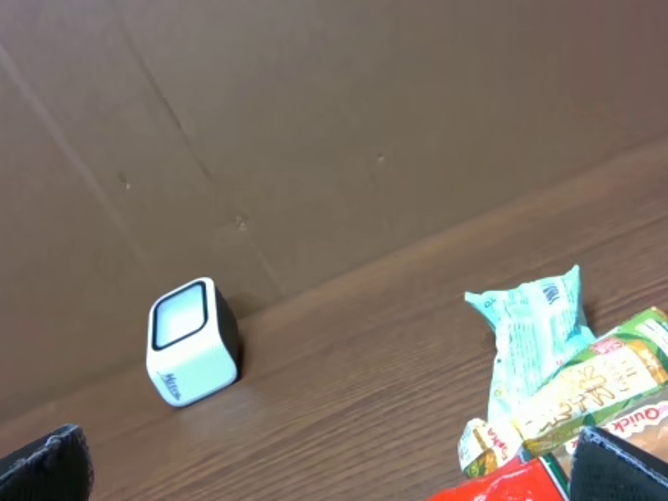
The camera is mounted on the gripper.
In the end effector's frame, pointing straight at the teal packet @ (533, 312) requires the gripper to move down.
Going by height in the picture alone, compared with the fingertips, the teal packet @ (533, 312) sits higher.
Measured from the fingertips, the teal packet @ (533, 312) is 11.4 in away.
